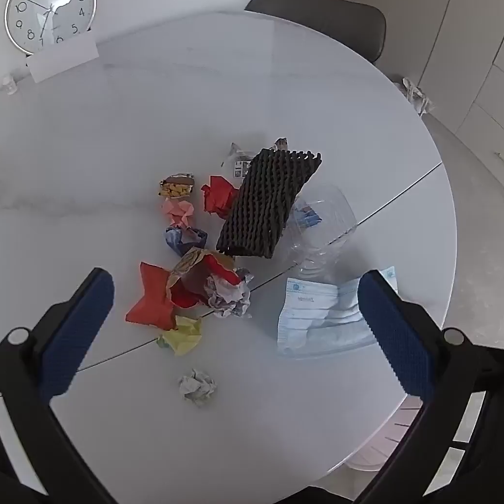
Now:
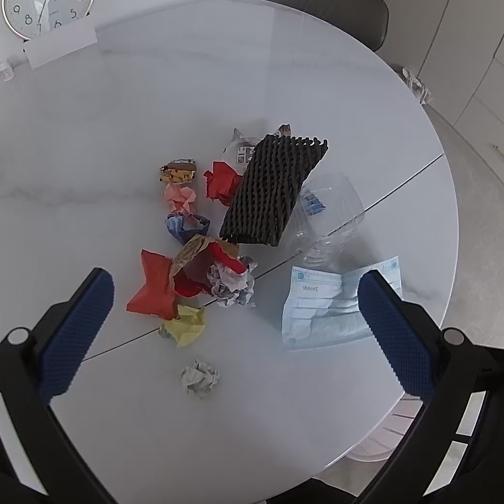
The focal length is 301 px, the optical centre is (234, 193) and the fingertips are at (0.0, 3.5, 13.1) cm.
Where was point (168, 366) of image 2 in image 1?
[166, 375]
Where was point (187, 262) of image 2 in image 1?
[183, 274]
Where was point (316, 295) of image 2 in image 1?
[312, 306]
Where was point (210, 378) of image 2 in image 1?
[207, 387]
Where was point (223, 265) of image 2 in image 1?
[219, 277]
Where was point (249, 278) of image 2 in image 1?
[244, 289]
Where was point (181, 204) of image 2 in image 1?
[179, 218]
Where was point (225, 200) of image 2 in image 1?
[222, 213]
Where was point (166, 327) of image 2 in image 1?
[164, 337]
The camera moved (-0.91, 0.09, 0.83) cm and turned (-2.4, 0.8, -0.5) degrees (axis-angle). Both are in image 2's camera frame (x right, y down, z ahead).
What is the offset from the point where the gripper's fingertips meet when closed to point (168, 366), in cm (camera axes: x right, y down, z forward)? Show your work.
Match in image 1: (166, 375)
Lens distortion: too large to triangulate
Depth ≈ 28.2 cm
Right of the camera ≈ -7.2 cm
Down from the camera ≈ 18.8 cm
From the fingertips = (right, down, depth) - fingertips = (-7.2, 18.8, 28.2) - (0.0, 3.5, 13.1) = (-7.2, 15.3, 15.1) cm
If I closed now, would that point be between the fingertips? no
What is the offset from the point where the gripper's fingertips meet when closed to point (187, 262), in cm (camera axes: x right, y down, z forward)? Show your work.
Match in image 1: (183, 274)
Lens distortion: small
With the camera's turn undone = (183, 274) rotated by (2.4, -0.8, 0.5) degrees = (179, 260)
Shift in x = 179 - 187 = -8 px, too small to triangulate
Depth ≈ 27.0 cm
Right of the camera ≈ -4.4 cm
Down from the camera ≈ 6.4 cm
From the fingertips = (right, down, depth) - fingertips = (-4.4, 6.4, 27.0) - (0.0, 3.5, 13.1) = (-4.4, 2.9, 13.9) cm
If I closed now, would that point be between the fingertips? no
